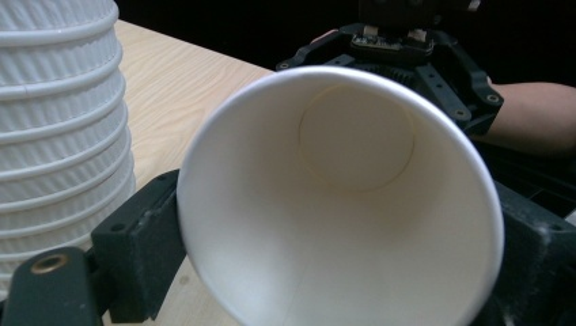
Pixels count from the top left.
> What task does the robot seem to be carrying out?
Handling or stacking paper cups
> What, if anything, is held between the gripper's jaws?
The gripper is holding an empty white paper cup.
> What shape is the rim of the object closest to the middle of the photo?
The rim is round.
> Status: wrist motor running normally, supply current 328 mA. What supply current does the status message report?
328 mA
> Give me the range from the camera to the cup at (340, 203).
Approximately 0.117 m.
